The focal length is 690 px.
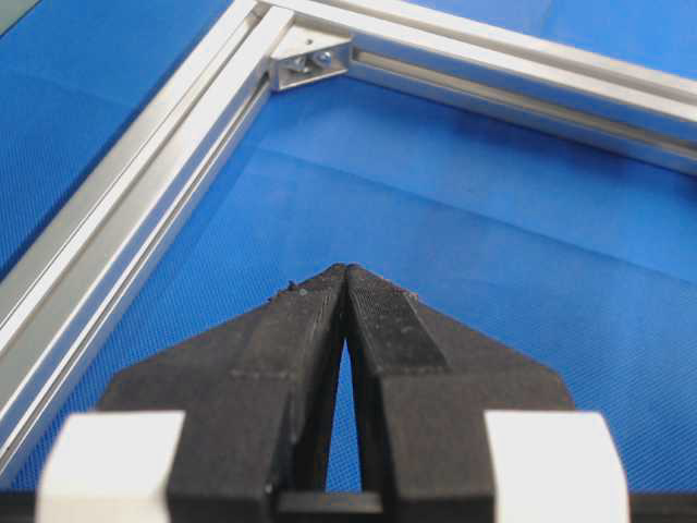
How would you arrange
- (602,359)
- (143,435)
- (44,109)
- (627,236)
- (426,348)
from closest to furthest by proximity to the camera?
1. (143,435)
2. (426,348)
3. (602,359)
4. (627,236)
5. (44,109)

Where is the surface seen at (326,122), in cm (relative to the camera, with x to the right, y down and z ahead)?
(-0.4, -5.9, 30.6)

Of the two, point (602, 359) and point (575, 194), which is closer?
point (602, 359)

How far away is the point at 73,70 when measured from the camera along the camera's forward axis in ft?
1.046

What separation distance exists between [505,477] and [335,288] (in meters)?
0.078

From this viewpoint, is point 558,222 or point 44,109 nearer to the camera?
point 558,222

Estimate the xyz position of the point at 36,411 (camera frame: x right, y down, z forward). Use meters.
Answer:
(-0.092, 0.047, 0.212)

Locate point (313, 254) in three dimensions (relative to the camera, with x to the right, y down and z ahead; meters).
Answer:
(-0.009, -0.001, 0.262)

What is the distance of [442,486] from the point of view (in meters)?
0.061

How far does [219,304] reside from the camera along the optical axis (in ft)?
0.808

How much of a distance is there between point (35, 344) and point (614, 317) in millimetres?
197

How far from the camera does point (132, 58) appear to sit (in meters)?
0.326

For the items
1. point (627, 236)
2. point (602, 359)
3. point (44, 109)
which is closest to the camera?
point (602, 359)

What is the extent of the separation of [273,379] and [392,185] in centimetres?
21.7

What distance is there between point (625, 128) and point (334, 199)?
12.6 centimetres

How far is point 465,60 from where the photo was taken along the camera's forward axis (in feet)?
0.947

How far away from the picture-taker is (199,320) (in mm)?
242

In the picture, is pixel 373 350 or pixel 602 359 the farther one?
pixel 602 359

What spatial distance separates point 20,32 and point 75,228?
0.154 metres

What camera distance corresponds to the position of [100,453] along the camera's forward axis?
0.064 meters

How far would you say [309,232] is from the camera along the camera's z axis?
26.8 cm

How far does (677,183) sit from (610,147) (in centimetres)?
3.2

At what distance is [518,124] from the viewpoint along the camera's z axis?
0.306 metres
